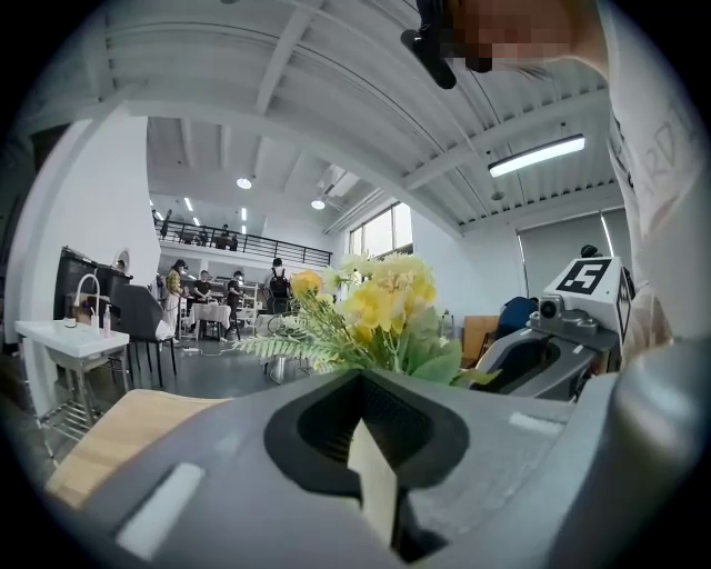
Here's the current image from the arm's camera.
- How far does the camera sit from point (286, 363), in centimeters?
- Roughly 205 centimeters.
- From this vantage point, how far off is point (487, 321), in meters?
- Approximately 2.57 meters.
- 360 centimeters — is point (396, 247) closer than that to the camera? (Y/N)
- N
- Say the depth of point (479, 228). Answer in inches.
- 109 inches, roughly.
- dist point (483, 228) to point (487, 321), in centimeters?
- I'd say 178 centimeters.
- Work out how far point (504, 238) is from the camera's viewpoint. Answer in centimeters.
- Depth: 241 centimeters.
